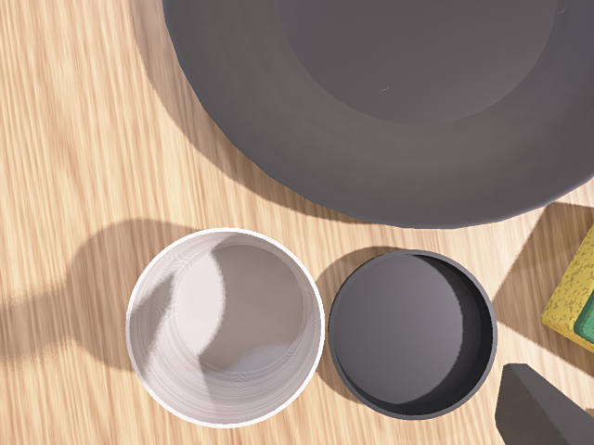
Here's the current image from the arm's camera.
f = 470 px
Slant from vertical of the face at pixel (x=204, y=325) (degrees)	90
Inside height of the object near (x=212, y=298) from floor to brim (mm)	50
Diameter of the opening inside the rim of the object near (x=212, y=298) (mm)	68
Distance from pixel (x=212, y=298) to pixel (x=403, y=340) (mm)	91
